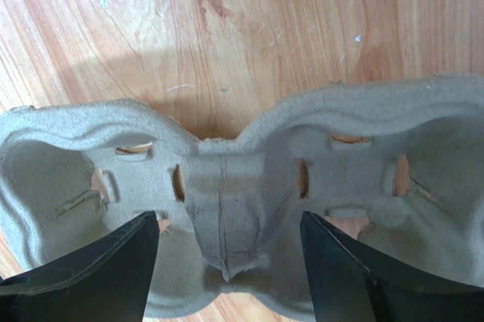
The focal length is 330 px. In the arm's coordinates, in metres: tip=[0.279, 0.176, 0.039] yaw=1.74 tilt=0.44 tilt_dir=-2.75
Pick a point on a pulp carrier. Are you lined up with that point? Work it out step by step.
Pulp carrier: at (444, 168)
Spot straight below the gripper: (228, 219)
Gap right in the picture ≈ 0.086 m
Gap up in the picture ≈ 0.028 m
Picture right, in the arm's axes = (cos(yaw), sin(yaw)) = (cos(1.74), sin(1.74)) = (-0.168, 0.986)
Picture up, in the arm's axes = (-sin(yaw), cos(yaw)) = (-0.986, -0.168)
Move = gap right * picture right + gap up * picture up = 0.086 * (-0.168, 0.986) + 0.028 * (-0.986, -0.168) = (-0.042, 0.080) m
Goal = tip + move = (0.279, 0.176) + (-0.042, 0.080) = (0.237, 0.256) m
Distance to move = sqrt((-0.042)^2 + 0.080^2) = 0.090 m
Lined up (within 0.02 m)? 0.090 >= 0.02, so no
